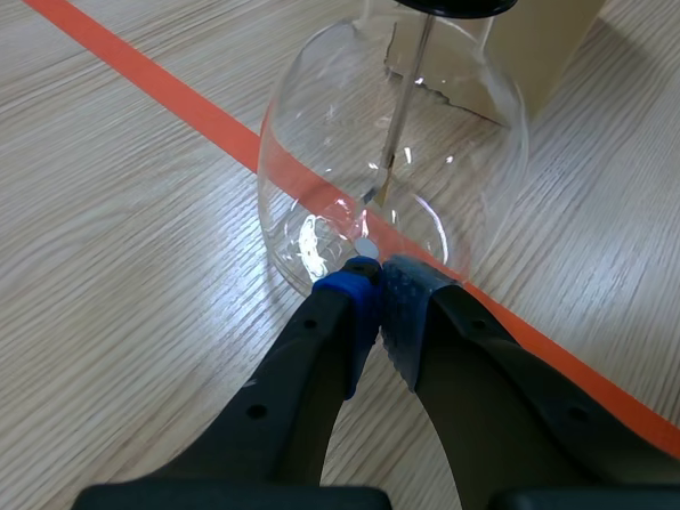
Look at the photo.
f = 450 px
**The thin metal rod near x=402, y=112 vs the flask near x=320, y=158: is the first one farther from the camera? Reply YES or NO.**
NO

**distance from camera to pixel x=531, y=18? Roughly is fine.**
215 mm

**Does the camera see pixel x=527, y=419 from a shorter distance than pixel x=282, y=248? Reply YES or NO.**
YES

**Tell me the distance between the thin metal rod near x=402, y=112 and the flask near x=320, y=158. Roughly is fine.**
83 mm

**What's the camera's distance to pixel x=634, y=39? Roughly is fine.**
326 mm

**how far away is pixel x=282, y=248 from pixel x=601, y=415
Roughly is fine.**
148 mm

